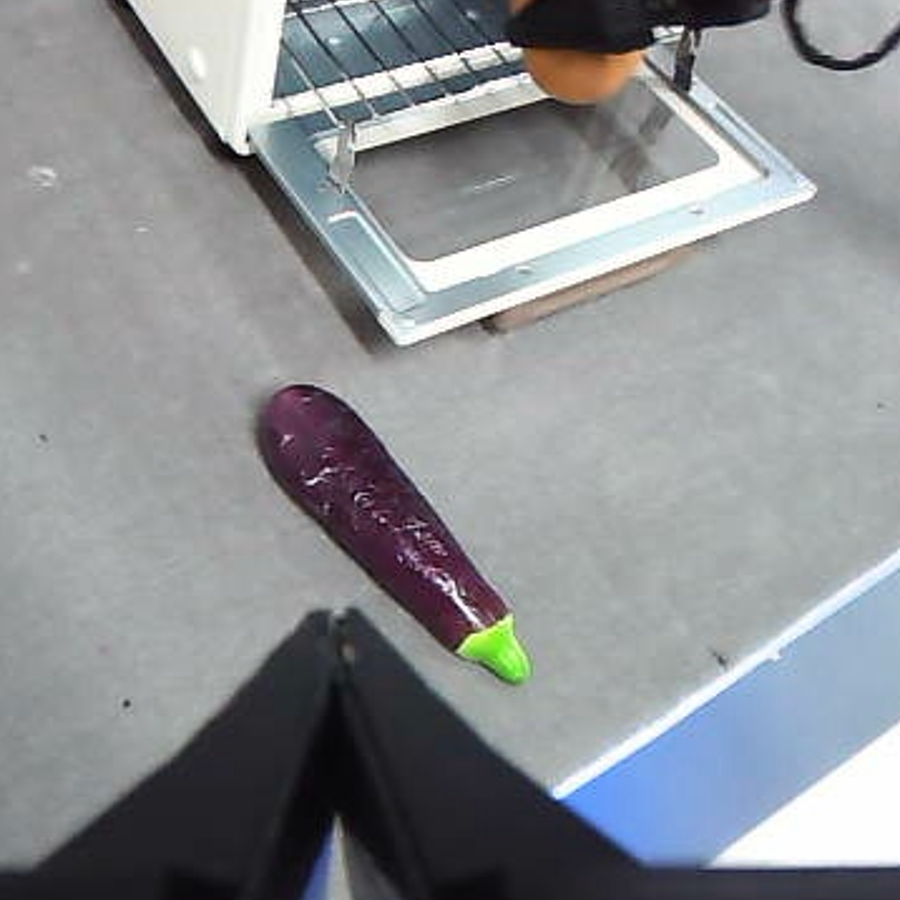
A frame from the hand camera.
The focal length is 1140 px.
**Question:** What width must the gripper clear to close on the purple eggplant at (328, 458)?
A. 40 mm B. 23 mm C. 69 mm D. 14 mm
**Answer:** A

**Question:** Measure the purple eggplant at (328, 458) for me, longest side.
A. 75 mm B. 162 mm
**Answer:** B

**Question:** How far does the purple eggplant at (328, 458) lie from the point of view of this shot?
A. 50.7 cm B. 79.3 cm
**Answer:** A

